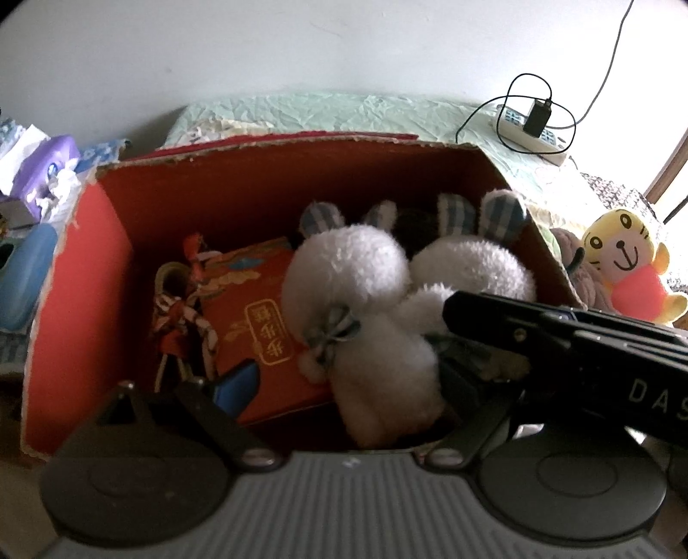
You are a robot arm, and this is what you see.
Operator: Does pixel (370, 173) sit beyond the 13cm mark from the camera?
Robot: Yes.
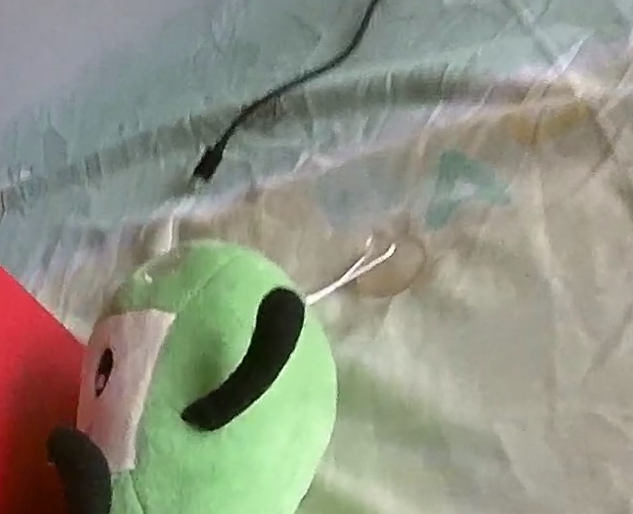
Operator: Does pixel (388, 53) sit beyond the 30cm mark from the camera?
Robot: Yes.
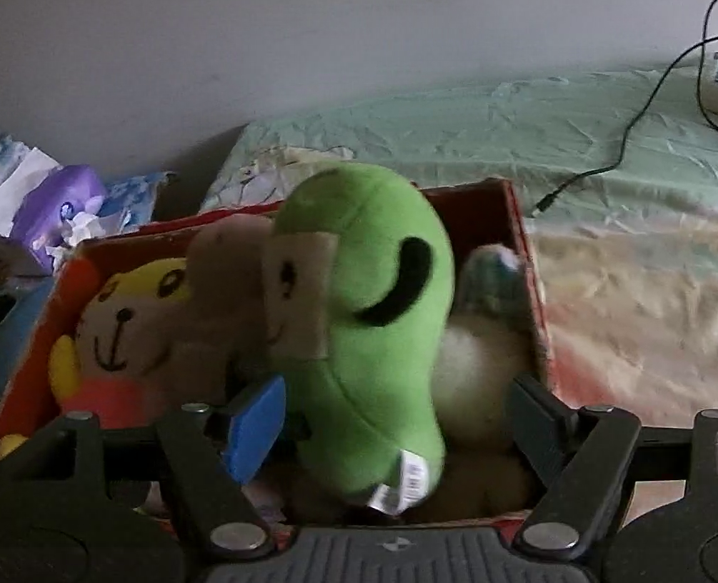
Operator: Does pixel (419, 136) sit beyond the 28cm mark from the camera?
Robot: Yes.
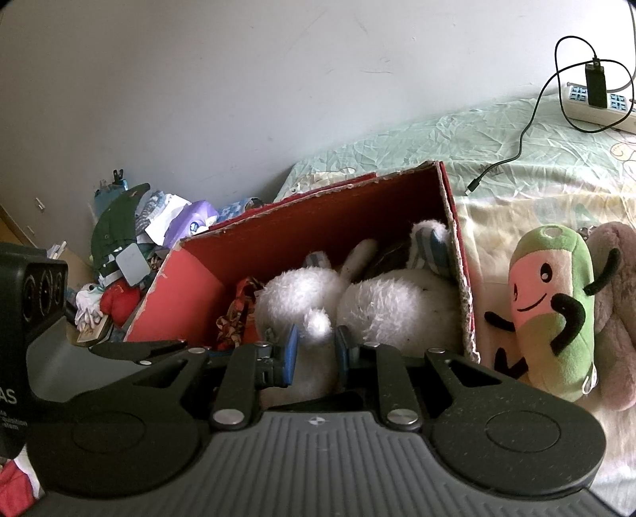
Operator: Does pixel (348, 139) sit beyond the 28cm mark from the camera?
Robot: Yes.
